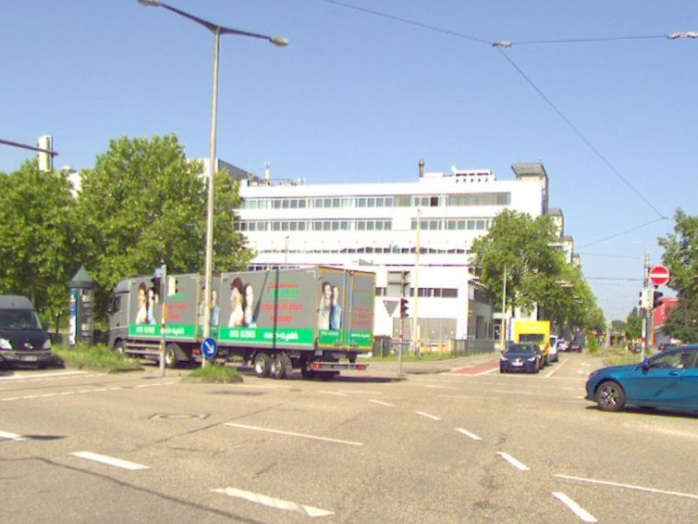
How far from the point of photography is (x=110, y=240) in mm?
65802

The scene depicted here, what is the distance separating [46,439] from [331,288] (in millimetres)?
18489

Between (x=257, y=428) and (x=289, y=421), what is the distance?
1209 mm

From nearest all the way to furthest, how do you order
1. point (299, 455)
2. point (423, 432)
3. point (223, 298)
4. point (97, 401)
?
point (299, 455) → point (423, 432) → point (97, 401) → point (223, 298)

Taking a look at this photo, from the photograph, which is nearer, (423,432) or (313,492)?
(313,492)

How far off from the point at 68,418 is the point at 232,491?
6.88m

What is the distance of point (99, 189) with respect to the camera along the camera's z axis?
6760 centimetres

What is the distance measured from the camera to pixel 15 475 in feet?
29.6

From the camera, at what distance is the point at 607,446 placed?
12744 millimetres

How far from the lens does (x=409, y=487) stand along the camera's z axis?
8805 mm

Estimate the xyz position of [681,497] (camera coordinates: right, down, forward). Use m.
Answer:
(3.13, 2.14, 8.76)

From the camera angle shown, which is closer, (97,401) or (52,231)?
(97,401)

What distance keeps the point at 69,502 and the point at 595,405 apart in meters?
15.1

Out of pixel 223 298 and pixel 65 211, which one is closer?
pixel 223 298

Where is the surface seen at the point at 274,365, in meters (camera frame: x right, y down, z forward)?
(-2.64, 3.44, 31.57)

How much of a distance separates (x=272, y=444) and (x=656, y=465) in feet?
15.3

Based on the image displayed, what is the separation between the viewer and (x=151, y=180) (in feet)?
214

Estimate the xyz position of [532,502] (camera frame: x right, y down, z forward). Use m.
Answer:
(1.64, 2.08, 8.24)

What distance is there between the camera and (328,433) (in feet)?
43.2

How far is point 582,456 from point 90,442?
6.23 meters

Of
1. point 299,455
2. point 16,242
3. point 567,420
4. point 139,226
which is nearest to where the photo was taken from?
point 299,455

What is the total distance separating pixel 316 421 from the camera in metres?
14.8

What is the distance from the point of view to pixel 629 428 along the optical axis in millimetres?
15401
